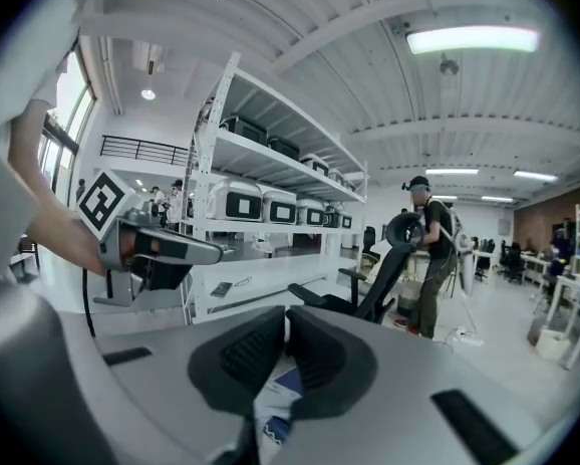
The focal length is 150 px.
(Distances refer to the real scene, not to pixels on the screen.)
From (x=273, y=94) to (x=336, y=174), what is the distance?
1.02 meters

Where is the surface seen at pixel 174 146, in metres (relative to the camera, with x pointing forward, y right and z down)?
(4.395, -4.391, -3.243)

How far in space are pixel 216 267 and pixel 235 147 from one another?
0.87 meters

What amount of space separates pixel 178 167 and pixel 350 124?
6.06 meters

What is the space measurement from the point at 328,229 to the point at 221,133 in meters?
1.05

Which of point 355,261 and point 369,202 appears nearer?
point 355,261

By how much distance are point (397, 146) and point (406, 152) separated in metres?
0.36

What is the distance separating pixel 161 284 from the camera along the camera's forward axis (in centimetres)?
17.3

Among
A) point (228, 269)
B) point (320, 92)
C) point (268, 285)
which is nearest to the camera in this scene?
point (268, 285)

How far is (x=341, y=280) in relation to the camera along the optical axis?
250.3 cm

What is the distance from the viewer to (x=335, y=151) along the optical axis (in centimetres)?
144.4

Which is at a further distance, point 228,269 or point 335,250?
point 335,250

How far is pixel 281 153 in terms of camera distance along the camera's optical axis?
0.99m

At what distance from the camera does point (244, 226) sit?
732 mm

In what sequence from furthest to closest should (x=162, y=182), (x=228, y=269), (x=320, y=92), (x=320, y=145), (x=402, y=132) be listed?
(x=162, y=182) → (x=402, y=132) → (x=320, y=92) → (x=320, y=145) → (x=228, y=269)

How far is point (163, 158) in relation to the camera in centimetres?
436.9

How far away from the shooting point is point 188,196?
3.212 ft

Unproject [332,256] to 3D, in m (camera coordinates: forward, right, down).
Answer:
(2.241, 0.648, 0.368)

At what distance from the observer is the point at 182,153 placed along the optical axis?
4732 millimetres

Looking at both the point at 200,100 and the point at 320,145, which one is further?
the point at 200,100

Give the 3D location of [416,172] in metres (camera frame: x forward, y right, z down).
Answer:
(3.371, 3.608, -1.686)

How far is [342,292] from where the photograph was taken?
1939 millimetres

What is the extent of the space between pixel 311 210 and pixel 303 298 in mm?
792
